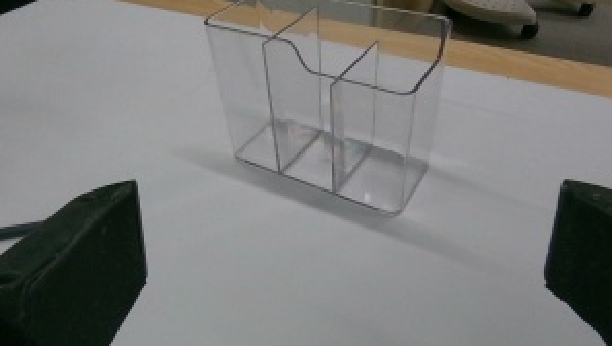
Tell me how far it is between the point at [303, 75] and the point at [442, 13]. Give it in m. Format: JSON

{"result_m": 1.808}

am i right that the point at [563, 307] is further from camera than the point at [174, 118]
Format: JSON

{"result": false}

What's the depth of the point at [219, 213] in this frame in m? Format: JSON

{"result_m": 0.278}

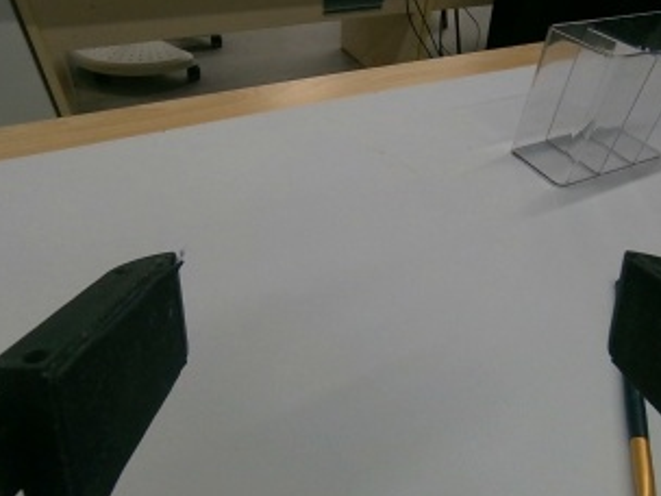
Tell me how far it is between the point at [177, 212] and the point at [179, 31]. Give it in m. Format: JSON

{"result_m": 1.181}

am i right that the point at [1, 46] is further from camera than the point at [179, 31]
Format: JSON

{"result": false}

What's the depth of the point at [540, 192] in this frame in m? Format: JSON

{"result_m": 0.342}

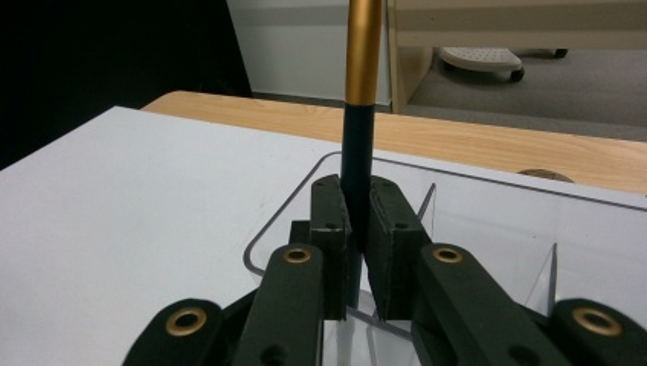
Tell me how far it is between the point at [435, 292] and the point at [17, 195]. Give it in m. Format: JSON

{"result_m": 0.439}

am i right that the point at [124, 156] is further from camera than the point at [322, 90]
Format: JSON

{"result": false}

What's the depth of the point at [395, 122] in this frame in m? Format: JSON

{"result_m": 0.359}

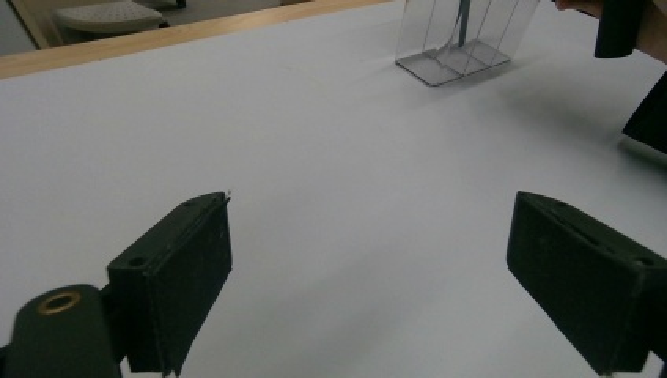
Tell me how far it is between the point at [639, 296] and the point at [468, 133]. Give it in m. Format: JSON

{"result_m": 0.233}

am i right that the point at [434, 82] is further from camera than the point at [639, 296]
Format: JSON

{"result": true}

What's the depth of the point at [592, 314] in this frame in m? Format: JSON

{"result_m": 0.070}

